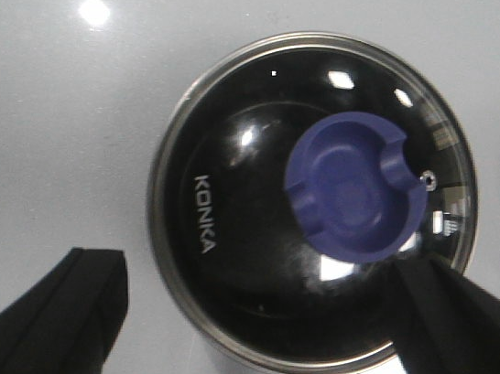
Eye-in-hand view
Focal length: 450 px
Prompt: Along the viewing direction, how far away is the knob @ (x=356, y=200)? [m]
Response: Roughly 0.19 m from the viewpoint.

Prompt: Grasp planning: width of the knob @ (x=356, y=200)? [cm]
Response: Maybe 5 cm.

